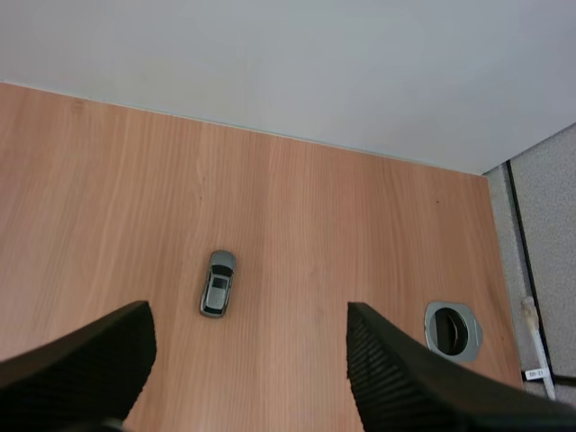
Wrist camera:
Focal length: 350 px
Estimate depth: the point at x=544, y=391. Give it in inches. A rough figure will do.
17
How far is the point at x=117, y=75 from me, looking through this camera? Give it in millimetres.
339
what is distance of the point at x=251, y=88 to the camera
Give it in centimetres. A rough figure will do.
35
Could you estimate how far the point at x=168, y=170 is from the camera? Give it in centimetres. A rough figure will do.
38
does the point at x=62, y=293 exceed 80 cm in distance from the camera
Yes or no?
no
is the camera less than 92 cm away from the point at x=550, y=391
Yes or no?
yes
